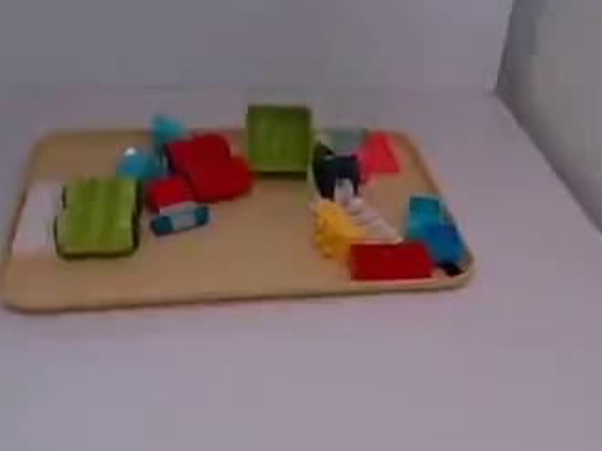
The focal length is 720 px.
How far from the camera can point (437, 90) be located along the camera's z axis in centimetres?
93.5

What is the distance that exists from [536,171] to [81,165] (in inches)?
18.52

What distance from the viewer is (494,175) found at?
76.3cm

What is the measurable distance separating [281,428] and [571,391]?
213mm

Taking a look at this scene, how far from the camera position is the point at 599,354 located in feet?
1.765

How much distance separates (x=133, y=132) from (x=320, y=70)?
0.254m

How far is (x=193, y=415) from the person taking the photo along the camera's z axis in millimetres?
480

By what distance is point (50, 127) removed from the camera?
78.8 centimetres

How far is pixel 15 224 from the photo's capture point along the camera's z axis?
0.629 metres

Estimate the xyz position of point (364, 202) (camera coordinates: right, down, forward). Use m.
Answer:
(0.060, -0.021, 0.668)

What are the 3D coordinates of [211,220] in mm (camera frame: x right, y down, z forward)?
(-76, -4, 656)

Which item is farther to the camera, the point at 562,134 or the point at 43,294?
the point at 562,134

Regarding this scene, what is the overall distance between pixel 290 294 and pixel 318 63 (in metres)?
0.413

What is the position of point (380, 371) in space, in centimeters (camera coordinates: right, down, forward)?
(5.8, 10.6, 51.7)

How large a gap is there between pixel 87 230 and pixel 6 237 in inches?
2.59

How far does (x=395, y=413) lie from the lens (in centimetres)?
48.5

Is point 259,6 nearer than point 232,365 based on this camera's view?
No

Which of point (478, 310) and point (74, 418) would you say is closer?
point (74, 418)

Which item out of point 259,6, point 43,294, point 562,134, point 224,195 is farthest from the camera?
point 259,6

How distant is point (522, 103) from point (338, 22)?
0.836 feet

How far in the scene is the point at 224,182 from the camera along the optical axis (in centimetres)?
67.6

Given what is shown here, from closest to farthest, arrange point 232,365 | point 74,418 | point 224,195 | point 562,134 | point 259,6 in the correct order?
point 74,418 < point 232,365 < point 224,195 < point 562,134 < point 259,6

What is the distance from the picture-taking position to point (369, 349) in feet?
1.755
